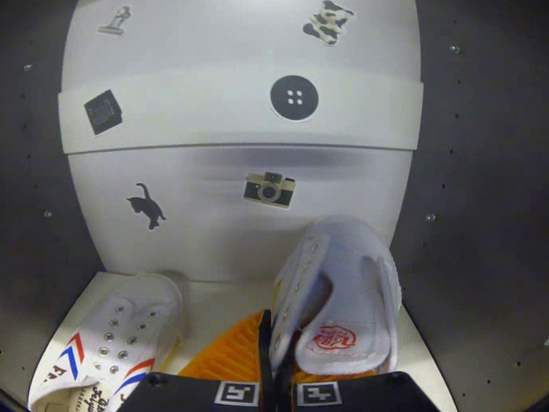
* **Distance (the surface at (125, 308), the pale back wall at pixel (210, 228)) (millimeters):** 118
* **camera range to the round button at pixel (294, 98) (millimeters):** 193
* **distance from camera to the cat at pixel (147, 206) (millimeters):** 231
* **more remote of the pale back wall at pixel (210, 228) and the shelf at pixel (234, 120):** pale back wall
